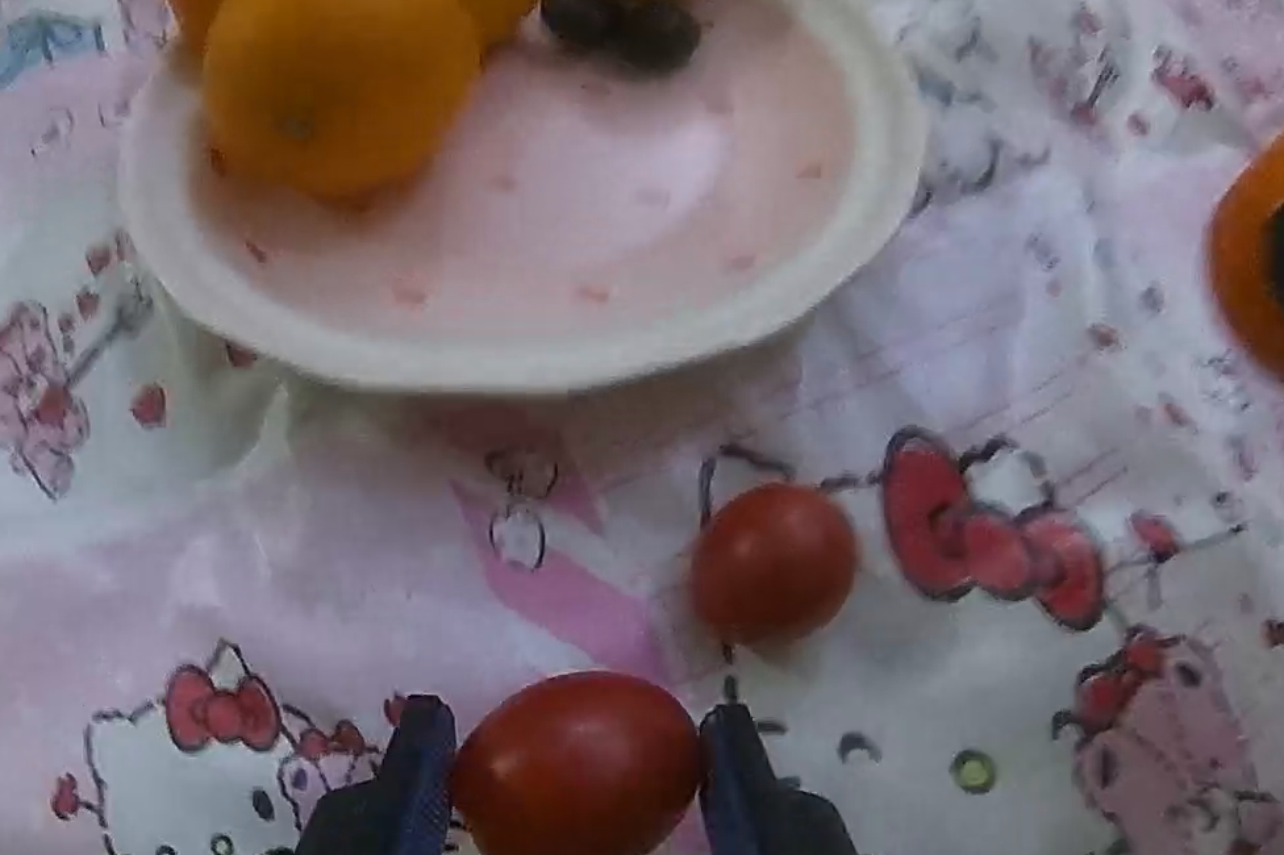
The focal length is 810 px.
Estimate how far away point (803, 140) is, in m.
0.186
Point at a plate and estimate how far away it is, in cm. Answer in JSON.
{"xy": [601, 224], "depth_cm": 18.3}
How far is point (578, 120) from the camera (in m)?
0.196
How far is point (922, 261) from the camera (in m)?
0.177
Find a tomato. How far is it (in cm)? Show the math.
Location: (579, 776)
Edges: (471, 836), (687, 713)
Apparent span = √((687 - 471)² + (836 - 713)²) = 249 px
Physical span ≈ 3.7 cm
Distance = focal length · physical span / apparent span = 810 · 3.7 / 249 = 12.0 cm
